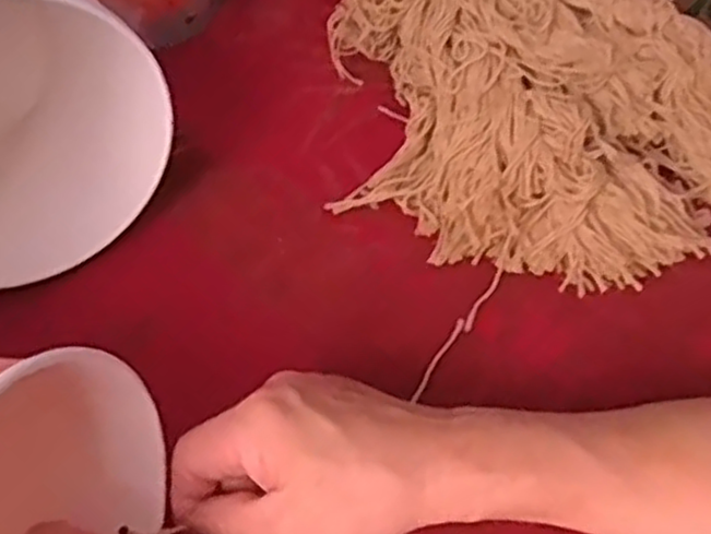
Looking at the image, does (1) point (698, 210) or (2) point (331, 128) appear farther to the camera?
(2) point (331, 128)

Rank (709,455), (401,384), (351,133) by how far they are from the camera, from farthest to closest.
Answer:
(351,133)
(401,384)
(709,455)

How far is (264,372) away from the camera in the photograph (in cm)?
43.3

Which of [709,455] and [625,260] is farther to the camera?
[625,260]

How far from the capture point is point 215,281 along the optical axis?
0.46 m

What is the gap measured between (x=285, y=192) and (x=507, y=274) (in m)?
0.15

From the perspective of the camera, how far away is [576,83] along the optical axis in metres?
0.48

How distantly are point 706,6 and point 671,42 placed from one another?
39.61 inches

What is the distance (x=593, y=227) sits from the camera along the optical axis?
44.8 cm

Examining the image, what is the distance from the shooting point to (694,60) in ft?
1.62

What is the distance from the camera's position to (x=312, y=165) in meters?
0.52

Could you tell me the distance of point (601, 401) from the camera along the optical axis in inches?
16.23

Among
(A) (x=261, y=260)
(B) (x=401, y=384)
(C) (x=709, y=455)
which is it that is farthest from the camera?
(A) (x=261, y=260)

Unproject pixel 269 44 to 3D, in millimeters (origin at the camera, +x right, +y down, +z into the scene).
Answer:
(-66, -172, 608)

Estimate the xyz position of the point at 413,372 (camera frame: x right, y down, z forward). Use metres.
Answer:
(0.031, 0.056, 0.422)

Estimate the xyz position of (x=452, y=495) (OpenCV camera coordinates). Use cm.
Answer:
(3.8, 8.8, 31.2)

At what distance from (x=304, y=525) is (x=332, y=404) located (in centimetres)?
4.7

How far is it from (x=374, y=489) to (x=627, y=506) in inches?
3.95

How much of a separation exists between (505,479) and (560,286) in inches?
6.41

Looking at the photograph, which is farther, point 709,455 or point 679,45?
point 679,45

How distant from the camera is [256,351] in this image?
440 millimetres

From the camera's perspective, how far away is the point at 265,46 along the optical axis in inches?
23.93

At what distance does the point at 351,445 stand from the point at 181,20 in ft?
1.31
